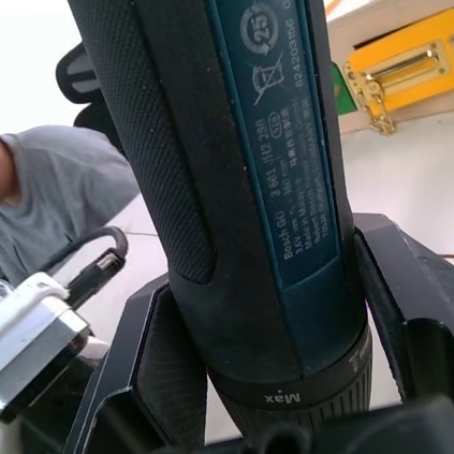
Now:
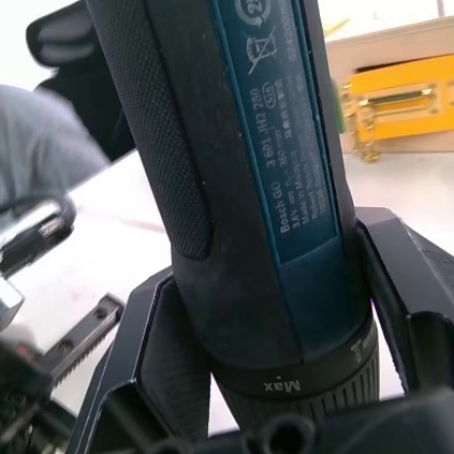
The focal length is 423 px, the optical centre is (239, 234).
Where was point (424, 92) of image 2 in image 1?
[428, 54]
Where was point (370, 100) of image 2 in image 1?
[376, 73]
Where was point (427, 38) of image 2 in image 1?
[418, 0]
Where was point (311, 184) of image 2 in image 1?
moved
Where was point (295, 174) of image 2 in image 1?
moved
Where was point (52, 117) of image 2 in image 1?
[90, 148]
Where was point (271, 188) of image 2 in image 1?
moved
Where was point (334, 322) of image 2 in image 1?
on the gripper
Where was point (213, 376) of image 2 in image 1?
on the gripper
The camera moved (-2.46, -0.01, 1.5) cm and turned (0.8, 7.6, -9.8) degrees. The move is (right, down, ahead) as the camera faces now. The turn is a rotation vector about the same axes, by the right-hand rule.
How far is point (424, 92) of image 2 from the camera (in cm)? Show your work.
In image 1: (428, 54)
Lens distortion: small
Corrected for the turn = (428, 54) rotated by (-0.8, -7.6, 9.8) degrees = (389, 98)
Disparity in x = 389 - 424 = -35 px
Pixels from centre = 389 - 239 = 150 px
Depth = (focal length * move right - pixels from centre * move ahead) / disparity = (423 * (-2.46) - 150 * 1.5) / (-35) = (-1040.58 - 225) / (-35) = -1265.58 / (-35) = 36.2 cm
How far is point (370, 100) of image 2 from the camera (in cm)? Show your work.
In image 1: (376, 73)
Lens distortion: small
Corrected for the turn = (376, 73) rotated by (-0.8, -7.6, 9.8) degrees = (339, 105)
Disparity in x = 339 - 370 = -31 px
Pixels from centre = 339 - 239 = 100 px
Depth = (focal length * move right - pixels from centre * move ahead) / disparity = (423 * (-2.46) - 100 * 1.5) / (-31) = (-1040.58 - 150) / (-31) = -1190.58 / (-31) = 38.4 cm
